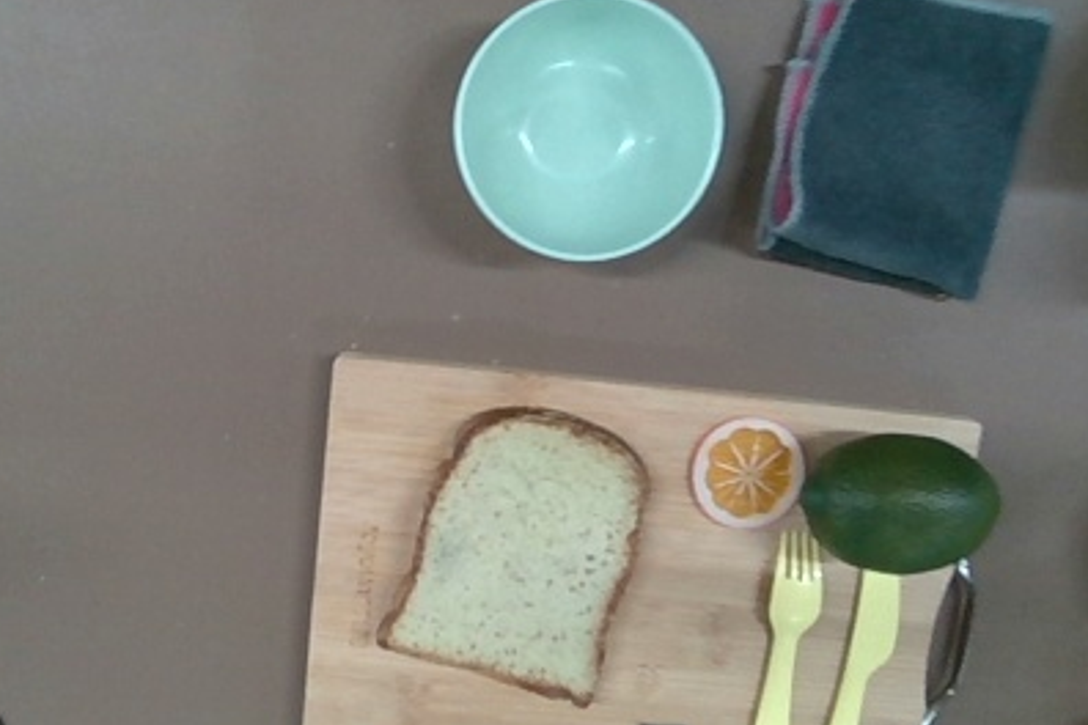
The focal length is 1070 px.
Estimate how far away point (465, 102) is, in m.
0.486
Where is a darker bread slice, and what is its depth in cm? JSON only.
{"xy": [526, 545], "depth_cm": 52.9}
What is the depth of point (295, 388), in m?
0.560
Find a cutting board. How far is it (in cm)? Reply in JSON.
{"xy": [399, 723], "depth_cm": 57.7}
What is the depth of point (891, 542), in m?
0.488
